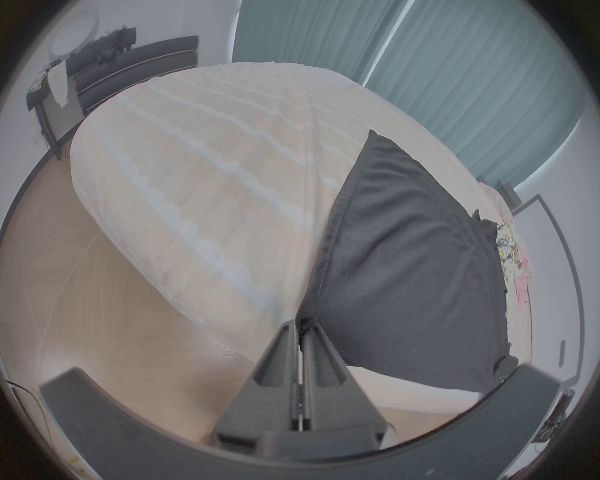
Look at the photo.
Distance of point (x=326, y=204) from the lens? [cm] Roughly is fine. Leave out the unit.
17
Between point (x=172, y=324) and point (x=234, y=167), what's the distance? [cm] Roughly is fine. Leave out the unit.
52
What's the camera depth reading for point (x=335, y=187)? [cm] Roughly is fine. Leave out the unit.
19
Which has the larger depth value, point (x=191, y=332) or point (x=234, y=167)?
point (x=191, y=332)
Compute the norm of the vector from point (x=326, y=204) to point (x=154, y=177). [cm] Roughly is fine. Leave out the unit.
19
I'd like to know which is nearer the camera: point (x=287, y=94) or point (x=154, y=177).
point (x=154, y=177)
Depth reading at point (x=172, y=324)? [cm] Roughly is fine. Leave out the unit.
39
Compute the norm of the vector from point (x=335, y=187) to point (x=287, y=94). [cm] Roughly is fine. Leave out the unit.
31
